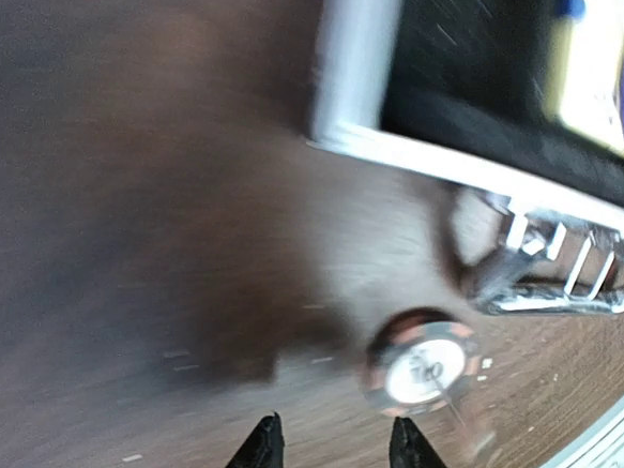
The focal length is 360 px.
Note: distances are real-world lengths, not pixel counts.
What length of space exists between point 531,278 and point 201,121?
11.7cm

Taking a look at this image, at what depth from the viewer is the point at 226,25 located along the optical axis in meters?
0.08

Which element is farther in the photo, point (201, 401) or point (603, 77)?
point (201, 401)

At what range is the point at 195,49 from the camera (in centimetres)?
7.7

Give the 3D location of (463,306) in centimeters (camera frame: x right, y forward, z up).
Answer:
(5.0, 11.0, -2.4)

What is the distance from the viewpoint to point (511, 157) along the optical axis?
0.196 ft

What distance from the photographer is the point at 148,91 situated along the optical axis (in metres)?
0.08

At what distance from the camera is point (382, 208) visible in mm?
96

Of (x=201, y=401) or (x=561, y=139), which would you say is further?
(x=201, y=401)

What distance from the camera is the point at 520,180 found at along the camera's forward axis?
6.3cm

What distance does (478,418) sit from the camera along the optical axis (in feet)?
0.42

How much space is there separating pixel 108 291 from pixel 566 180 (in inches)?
4.68

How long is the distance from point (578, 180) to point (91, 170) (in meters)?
0.12

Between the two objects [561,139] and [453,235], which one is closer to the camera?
[561,139]

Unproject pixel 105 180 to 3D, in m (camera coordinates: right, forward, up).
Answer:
(-0.053, 0.082, 0.014)

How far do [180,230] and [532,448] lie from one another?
0.20m

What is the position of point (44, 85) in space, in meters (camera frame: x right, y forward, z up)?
(-0.071, 0.072, 0.040)

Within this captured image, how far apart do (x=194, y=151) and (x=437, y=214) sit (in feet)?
0.22

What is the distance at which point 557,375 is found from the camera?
0.431 ft

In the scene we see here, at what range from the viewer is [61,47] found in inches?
2.77

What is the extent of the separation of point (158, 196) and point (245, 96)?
0.108ft
